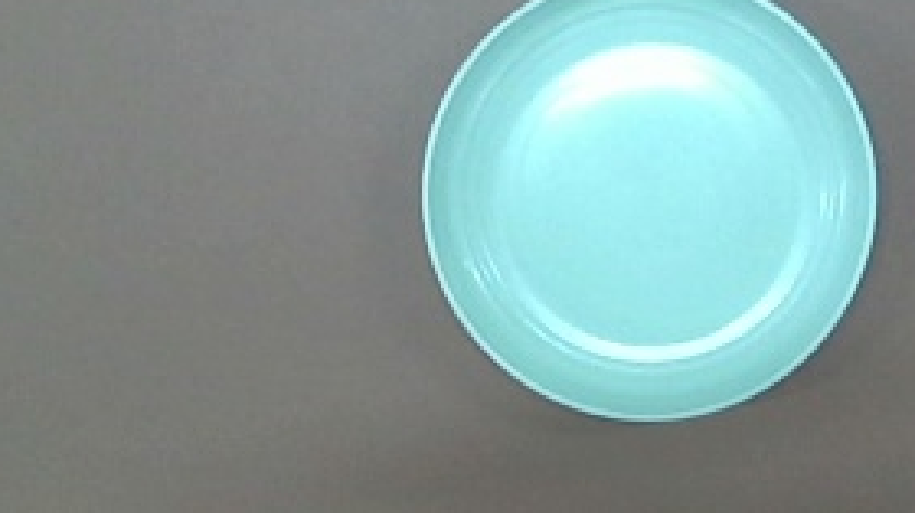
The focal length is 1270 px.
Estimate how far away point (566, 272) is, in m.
0.573
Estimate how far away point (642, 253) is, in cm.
57.2
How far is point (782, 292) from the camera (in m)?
0.568
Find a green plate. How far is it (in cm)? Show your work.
Pixel: (651, 184)
Opposite edges: (423, 194), (874, 194)
Span in pixels = 874 - 423 = 451 px
Real span ~ 19.7 cm
Distance = focal length * real span / span in pixels = 1270 * 19.7 / 451 = 55.5 cm
